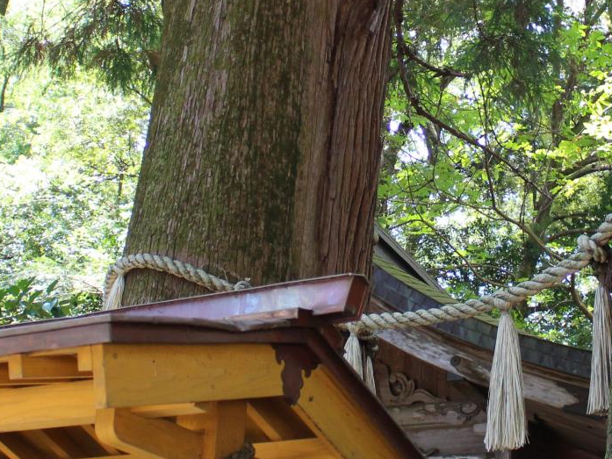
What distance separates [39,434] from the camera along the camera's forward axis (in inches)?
118

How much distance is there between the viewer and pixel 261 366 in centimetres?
243

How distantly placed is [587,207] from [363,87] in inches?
335

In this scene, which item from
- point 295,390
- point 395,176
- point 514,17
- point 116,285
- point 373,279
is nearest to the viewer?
point 295,390

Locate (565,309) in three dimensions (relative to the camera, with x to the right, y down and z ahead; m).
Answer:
(2.96, 0.91, 12.44)

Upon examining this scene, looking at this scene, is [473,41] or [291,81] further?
[473,41]

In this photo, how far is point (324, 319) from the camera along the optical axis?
2478 millimetres

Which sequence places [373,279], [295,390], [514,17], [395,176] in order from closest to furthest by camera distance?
[295,390], [373,279], [514,17], [395,176]

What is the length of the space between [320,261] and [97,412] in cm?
186

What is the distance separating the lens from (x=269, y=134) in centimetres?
378

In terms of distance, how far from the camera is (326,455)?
282cm

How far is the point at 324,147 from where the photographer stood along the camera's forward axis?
162 inches

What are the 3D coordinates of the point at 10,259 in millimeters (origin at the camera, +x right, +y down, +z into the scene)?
(-2848, 273, 11048)

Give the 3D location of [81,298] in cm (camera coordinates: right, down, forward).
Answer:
(-135, 41, 687)

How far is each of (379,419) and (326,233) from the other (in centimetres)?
136

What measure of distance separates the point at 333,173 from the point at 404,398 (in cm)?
287

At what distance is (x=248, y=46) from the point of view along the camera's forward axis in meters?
3.85

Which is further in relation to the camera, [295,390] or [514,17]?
[514,17]

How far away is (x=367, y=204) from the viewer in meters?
4.43

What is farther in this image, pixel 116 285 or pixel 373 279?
pixel 373 279

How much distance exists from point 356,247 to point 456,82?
10.3 m

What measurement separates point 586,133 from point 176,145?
29.0 feet

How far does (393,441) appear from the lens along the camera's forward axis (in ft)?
9.47
